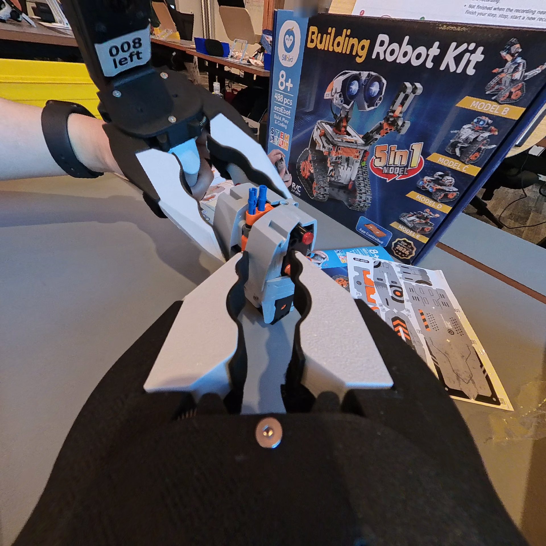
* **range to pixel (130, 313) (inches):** 8.4
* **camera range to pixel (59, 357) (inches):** 7.1
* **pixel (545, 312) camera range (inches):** 11.2
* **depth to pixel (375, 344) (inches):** 2.9
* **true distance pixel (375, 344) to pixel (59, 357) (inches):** 9.1
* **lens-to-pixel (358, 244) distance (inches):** 13.4
